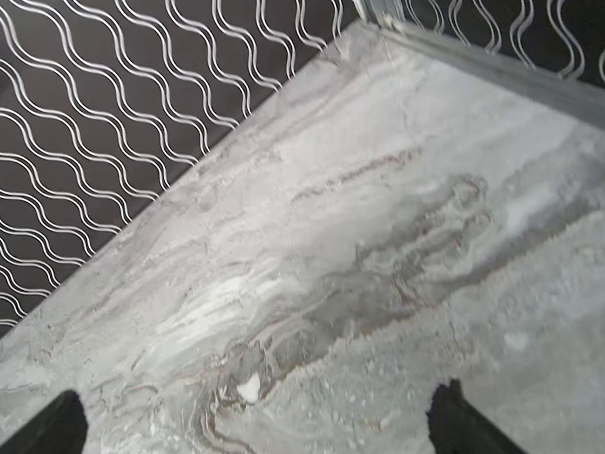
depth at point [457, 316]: 23.3 centimeters
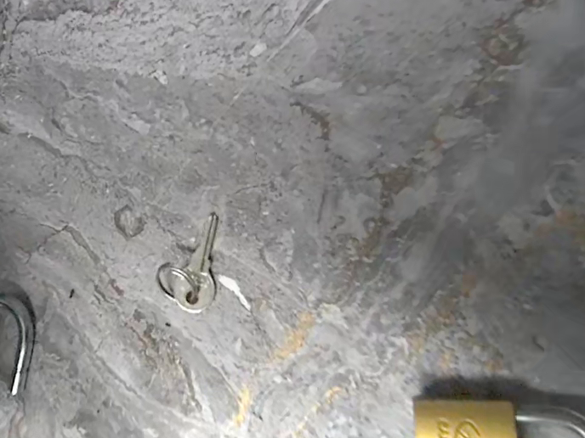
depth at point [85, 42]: 22.5 centimeters
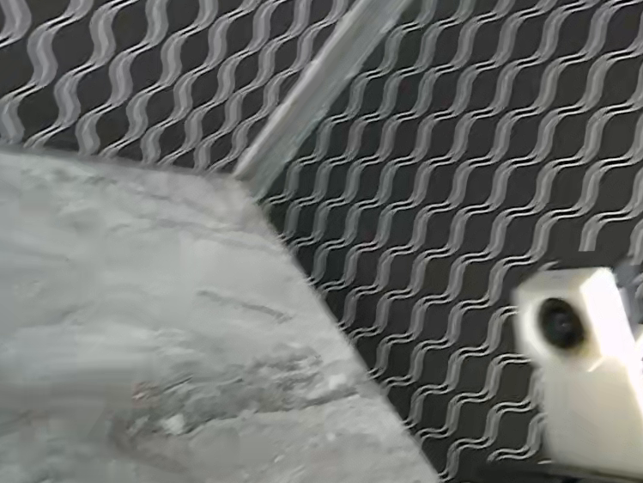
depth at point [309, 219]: 89.5 centimeters
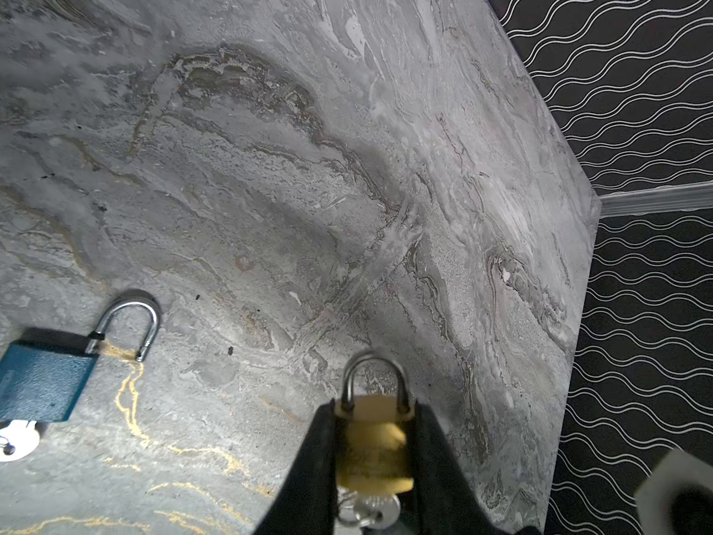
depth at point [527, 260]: 47.4 centimeters
